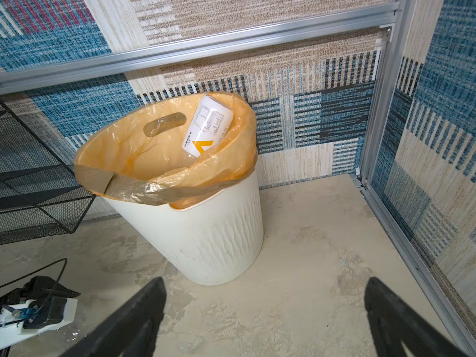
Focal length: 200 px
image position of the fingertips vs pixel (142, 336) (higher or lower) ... higher
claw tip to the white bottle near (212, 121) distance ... 32 centimeters
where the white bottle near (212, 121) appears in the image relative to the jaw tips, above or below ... above
